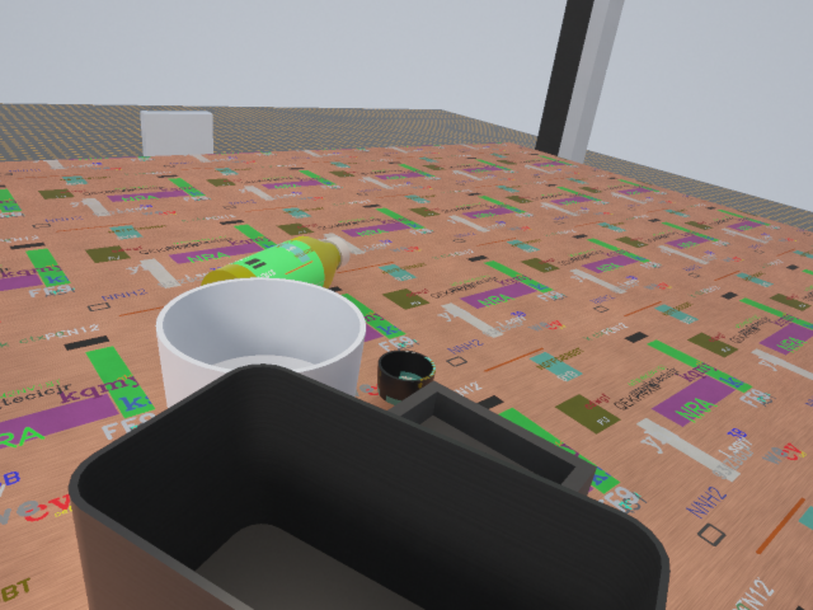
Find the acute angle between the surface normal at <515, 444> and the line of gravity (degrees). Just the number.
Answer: 90
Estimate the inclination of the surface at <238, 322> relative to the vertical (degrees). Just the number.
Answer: 3
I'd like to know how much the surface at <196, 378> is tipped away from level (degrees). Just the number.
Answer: 87
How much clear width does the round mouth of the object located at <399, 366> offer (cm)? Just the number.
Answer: 3.6
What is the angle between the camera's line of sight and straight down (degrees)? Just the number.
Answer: 64
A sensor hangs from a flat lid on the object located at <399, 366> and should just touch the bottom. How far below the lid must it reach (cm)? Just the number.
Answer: 2.0
